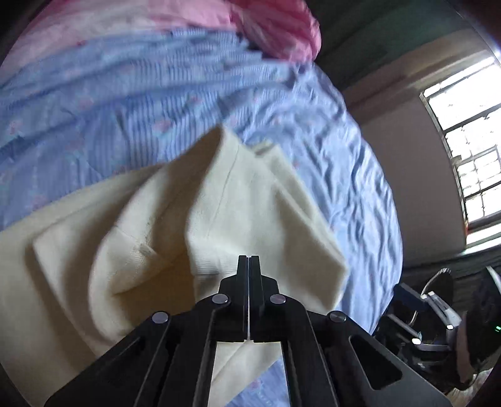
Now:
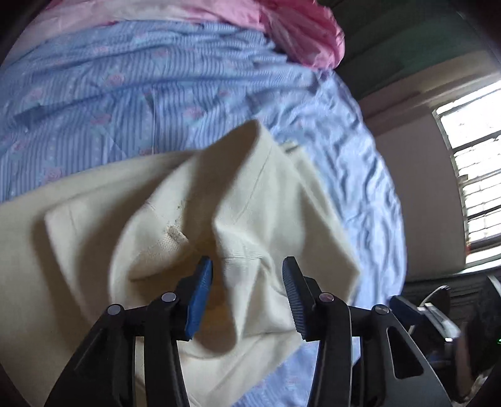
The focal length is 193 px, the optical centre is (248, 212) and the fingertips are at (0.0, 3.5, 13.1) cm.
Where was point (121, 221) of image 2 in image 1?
[94, 245]
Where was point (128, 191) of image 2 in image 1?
[102, 212]
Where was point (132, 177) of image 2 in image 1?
[104, 199]
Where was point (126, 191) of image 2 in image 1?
[100, 212]
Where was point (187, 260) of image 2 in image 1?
[162, 273]
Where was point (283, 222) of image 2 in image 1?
[259, 226]
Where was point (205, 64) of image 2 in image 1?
[172, 74]
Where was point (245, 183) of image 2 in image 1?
[212, 192]
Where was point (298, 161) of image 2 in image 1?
[272, 161]
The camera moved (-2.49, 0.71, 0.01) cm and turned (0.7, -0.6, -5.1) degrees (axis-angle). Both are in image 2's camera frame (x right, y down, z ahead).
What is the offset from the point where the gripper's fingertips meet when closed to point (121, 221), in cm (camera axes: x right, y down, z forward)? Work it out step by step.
Match in image 1: (94, 245)
Lens distortion: too large to triangulate
Depth ~ 12.0 cm
Right of the camera ~ -9.3 cm
Down from the camera ~ 0.7 cm
From the fingertips = (right, down, depth) - fingertips = (-9.3, 0.7, 12.0) - (0.0, 3.5, 13.1) = (-9.3, -2.8, -1.1) cm
Between the fingers? no
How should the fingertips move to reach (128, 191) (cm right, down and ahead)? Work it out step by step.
Match in image 1: (102, 212)
Lens distortion: too large to triangulate
Depth ~ 12.6 cm
Right of the camera ~ -9.1 cm
Down from the camera ~ -1.6 cm
From the fingertips = (right, down, depth) - fingertips = (-9.1, -1.6, 12.6) - (0.0, 3.5, 13.1) = (-9.1, -5.1, -0.5) cm
Between the fingers? no
